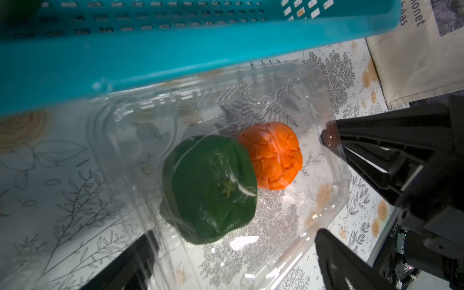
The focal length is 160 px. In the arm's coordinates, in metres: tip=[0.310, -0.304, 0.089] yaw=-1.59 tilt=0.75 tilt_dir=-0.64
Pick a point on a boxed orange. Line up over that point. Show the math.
Boxed orange: at (274, 155)
Going straight down, the gripper lands at: (222, 226)
Gap right in the image ≈ 0.047 m
Gap up in the image ≈ 0.047 m
Image right, in the arm's axes = (cos(yaw), sin(yaw)) = (cos(-1.59), sin(-1.59)) = (-0.019, -1.000)
Image up, in the arm's axes = (-sin(yaw), cos(yaw)) = (1.000, -0.019)
Move = gap right × image right + gap up × image up = 0.047 × (-0.019, -1.000) + 0.047 × (1.000, -0.019) = (0.046, -0.048) m
New position = tip + move = (0.310, -0.304) + (0.046, -0.048) = (0.356, -0.352) m
Length of the move = √(0.046² + (-0.048)²) = 0.066 m
Already lined up (within 0.02 m)? 0.066 ≥ 0.02, so no
